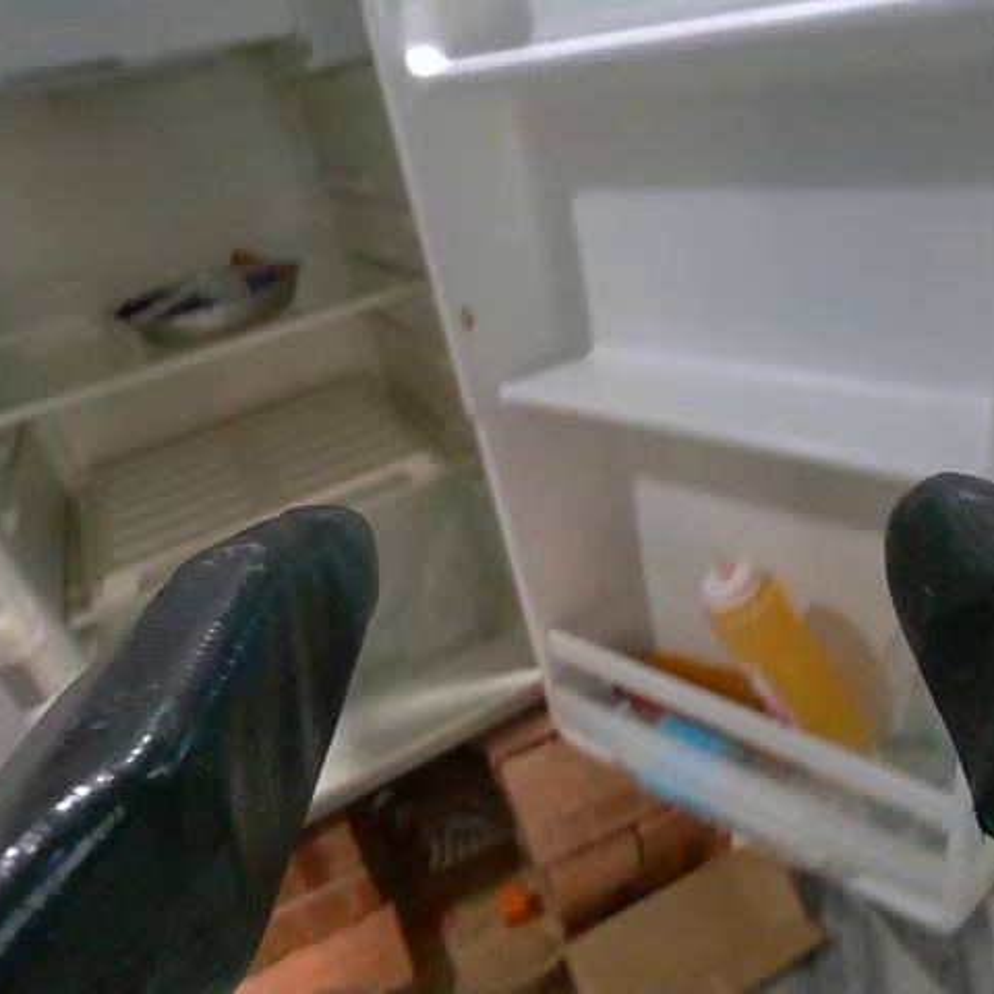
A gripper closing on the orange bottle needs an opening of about five centimetres.
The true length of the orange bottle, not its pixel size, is fifteen centimetres.
